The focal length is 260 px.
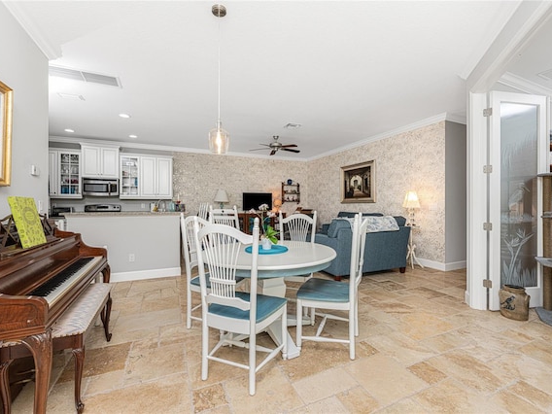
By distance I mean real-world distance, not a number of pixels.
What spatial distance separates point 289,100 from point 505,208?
2981 mm

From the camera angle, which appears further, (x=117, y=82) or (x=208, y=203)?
(x=208, y=203)

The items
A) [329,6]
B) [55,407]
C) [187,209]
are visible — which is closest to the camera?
[55,407]

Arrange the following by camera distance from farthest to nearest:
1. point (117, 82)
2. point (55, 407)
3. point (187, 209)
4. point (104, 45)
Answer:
point (187, 209) → point (117, 82) → point (104, 45) → point (55, 407)

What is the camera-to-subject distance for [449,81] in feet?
10.5

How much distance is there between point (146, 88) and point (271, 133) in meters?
2.67

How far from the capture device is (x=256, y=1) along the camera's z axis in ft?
6.39

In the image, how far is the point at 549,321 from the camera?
7.92ft

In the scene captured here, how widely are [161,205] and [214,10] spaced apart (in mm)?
5419

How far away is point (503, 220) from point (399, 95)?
2045mm

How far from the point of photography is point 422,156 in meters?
4.75

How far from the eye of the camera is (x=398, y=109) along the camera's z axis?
164 inches

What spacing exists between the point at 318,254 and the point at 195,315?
1.48 meters

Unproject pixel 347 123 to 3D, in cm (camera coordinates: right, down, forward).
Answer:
(136, -157, 494)

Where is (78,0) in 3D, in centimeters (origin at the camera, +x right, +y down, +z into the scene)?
(-146, -152, 198)

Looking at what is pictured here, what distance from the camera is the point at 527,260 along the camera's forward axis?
285 centimetres

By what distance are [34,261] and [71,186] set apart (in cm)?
543

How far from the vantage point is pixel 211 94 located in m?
3.68

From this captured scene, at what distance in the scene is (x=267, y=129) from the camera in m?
5.35

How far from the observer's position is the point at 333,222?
3974 millimetres

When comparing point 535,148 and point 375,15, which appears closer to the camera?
point 375,15

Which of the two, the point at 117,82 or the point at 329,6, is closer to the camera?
the point at 329,6

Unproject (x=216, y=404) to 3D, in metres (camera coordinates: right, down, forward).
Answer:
(-0.33, 1.11, 1.48)
